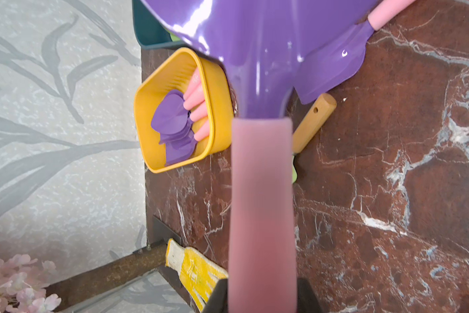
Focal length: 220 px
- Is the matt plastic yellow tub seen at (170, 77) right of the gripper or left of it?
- Pretty sure it's left.
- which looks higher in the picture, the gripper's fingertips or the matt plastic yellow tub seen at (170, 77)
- The matt plastic yellow tub seen at (170, 77) is higher in the picture.
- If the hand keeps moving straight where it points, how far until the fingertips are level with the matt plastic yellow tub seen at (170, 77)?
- Roughly 38 centimetres ahead of the tips.
